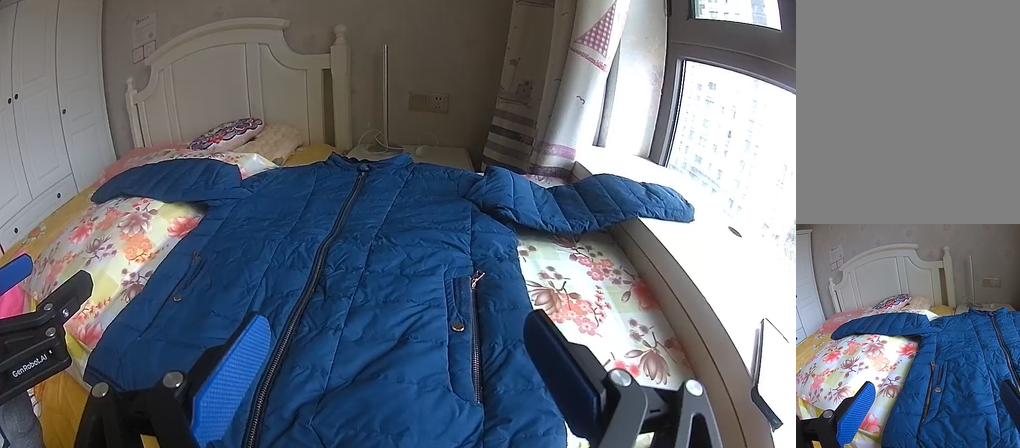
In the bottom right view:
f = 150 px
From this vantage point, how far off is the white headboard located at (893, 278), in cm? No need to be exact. 142cm
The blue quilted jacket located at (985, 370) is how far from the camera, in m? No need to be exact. 0.30m
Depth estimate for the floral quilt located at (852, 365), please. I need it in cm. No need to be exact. 42cm
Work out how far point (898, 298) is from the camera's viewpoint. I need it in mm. 1226mm
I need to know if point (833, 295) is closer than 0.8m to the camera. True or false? false
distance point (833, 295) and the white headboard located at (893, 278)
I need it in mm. 944mm
